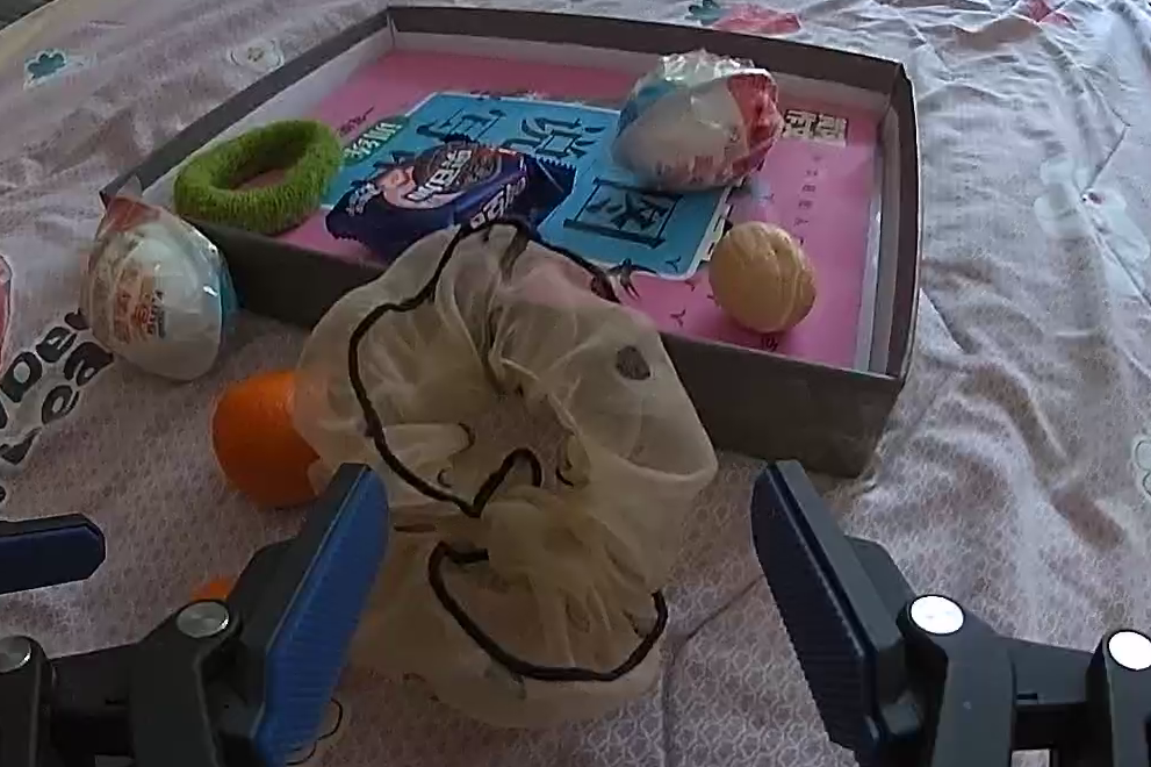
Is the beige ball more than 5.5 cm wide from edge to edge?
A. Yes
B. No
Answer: B. No
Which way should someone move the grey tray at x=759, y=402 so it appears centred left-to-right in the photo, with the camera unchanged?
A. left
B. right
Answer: A. left
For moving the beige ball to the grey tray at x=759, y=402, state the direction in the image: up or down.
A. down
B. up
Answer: A. down
